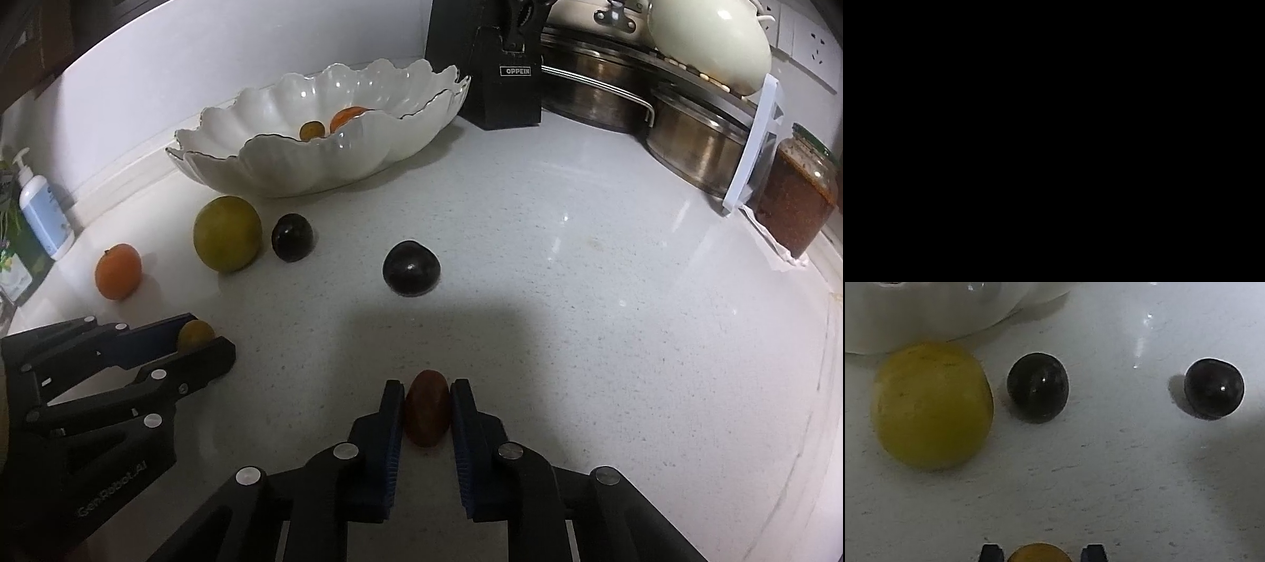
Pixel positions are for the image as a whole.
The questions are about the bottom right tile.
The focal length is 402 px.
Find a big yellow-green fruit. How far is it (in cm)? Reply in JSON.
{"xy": [934, 404], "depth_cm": 13.2}
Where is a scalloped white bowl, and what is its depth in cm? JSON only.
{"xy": [915, 319], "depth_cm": 15.6}
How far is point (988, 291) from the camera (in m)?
0.16
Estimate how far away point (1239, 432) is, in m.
0.17
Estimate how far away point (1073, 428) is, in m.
0.17
